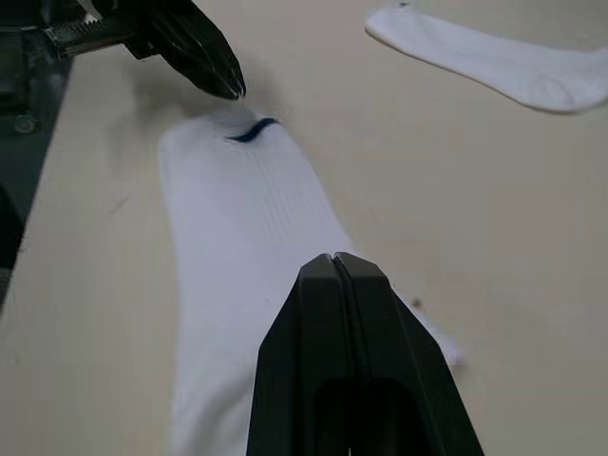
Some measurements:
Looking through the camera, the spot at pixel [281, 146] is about 0.207 m away.
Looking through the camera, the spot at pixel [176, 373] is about 0.126 m away.
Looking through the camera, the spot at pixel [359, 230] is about 0.169 m away.
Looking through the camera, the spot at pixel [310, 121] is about 0.224 m away.
